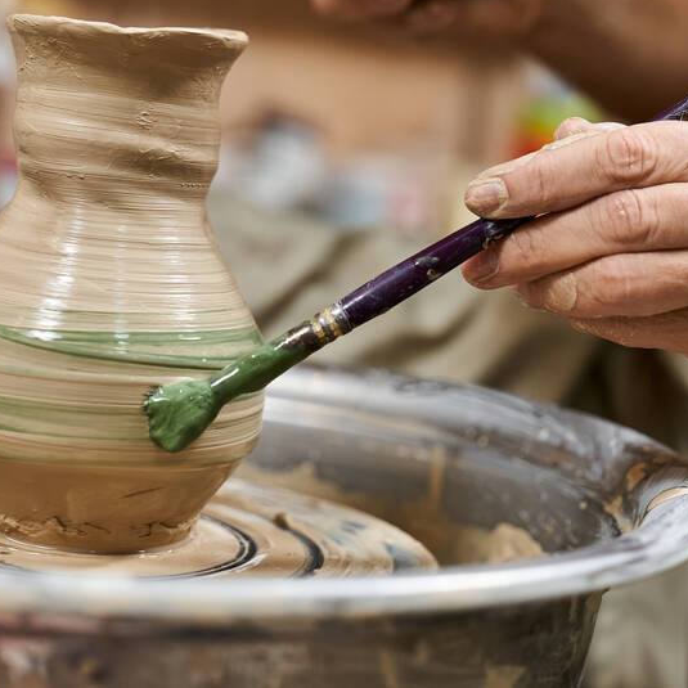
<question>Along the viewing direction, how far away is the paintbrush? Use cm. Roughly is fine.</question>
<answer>62</answer>
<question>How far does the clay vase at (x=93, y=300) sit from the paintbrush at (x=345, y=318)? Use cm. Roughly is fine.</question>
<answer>8</answer>
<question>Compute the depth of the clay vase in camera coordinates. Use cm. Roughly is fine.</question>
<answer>63</answer>
